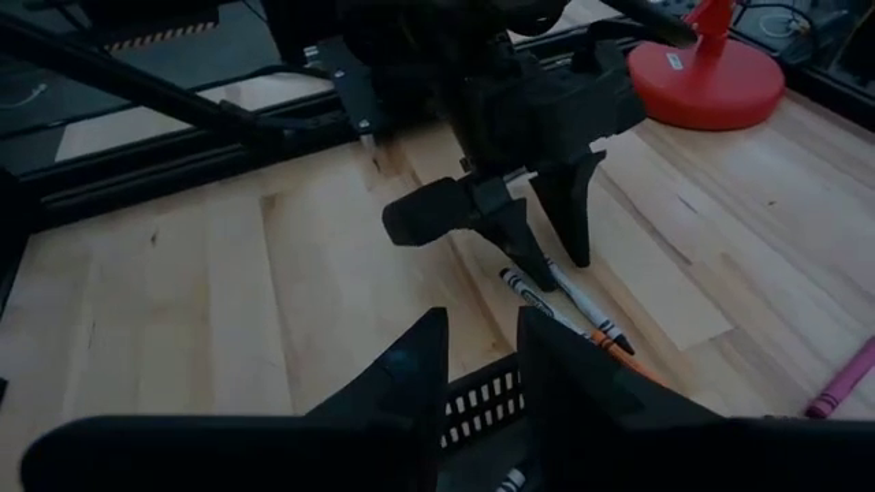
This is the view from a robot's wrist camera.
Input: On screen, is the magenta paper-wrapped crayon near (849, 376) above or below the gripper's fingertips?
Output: Below.
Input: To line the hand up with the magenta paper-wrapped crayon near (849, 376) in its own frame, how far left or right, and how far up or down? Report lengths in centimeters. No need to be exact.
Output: Right: 22cm and down: 10cm.
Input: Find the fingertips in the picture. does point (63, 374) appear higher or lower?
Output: Lower.
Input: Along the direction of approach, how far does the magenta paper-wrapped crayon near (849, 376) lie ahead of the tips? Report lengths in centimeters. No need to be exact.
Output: About 11cm.
